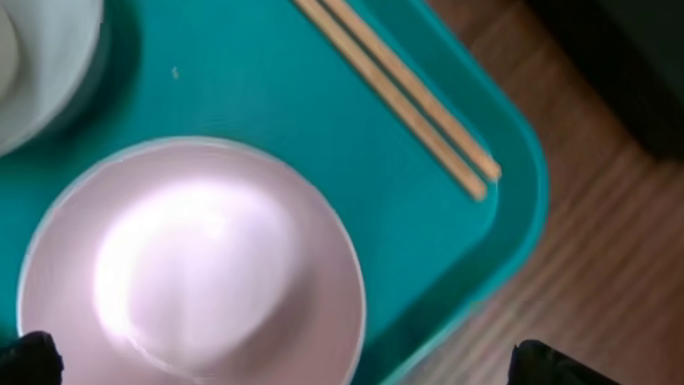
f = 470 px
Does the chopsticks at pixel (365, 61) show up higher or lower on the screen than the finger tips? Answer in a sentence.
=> The chopsticks at pixel (365, 61) is higher in the image.
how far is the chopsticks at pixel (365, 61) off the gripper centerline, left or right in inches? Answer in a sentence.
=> To be in line with the chopsticks at pixel (365, 61), the fingertips should slide 1.4 inches right.
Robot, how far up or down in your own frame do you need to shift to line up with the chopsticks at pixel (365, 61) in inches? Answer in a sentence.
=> In the end effector frame, the vertical misalignment between the approach axis and the chopsticks at pixel (365, 61) is 1.3 inches up.
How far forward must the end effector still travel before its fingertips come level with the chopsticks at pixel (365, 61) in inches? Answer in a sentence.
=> The remaining forward travel before the fingers are even with the chopsticks at pixel (365, 61) is 5.6 inches.
